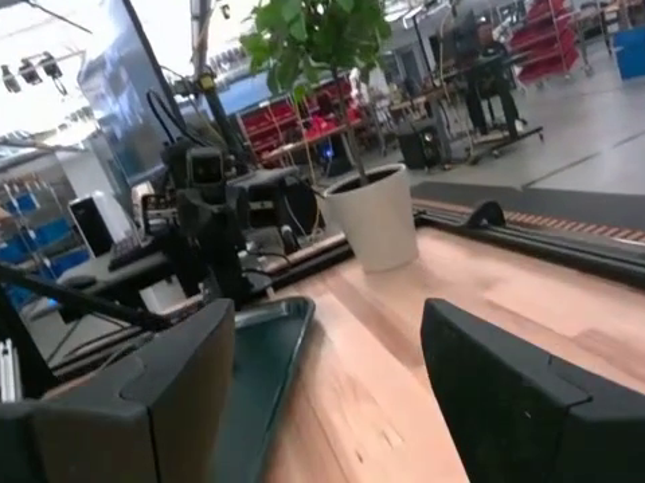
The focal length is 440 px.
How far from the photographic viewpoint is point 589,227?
2.978 m

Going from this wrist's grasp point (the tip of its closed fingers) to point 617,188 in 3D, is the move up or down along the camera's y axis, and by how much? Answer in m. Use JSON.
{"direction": "up", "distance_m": 0.423}

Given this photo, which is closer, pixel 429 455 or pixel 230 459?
pixel 429 455

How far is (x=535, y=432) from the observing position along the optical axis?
0.066 metres

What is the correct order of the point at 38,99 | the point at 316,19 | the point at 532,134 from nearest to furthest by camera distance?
the point at 316,19 < the point at 38,99 < the point at 532,134

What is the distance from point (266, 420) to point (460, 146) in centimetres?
584.5

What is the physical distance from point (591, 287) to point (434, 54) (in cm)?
590.8

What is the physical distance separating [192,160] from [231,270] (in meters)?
0.229

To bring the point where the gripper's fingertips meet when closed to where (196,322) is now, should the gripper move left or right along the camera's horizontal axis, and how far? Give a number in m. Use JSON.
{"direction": "left", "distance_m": 0.028}

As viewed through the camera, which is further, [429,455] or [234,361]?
[234,361]

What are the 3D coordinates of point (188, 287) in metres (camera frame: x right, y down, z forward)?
(-0.405, 0.140, 1.271)

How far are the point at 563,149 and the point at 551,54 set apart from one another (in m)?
2.156

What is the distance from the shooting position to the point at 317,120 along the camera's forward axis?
5.254 metres

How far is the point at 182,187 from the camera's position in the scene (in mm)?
621

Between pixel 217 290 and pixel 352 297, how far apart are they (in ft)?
0.867

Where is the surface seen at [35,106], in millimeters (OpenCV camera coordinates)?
(-3303, -1556, 4688)

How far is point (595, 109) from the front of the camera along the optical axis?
548.5cm

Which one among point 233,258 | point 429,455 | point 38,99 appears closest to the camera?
point 429,455

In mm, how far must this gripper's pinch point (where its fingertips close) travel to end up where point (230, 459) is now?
334

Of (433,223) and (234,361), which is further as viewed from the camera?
(433,223)

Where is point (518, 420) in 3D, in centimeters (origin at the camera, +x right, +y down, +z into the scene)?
(3.1, 2.9, 7.0)

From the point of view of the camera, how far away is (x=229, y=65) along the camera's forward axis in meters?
4.617

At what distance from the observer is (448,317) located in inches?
3.69

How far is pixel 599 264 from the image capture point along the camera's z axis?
479 millimetres

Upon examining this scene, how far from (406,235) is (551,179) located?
3.935 meters

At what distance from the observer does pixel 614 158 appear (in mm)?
4004

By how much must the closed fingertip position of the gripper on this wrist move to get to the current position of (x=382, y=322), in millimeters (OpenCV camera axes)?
(70, 81, 427)
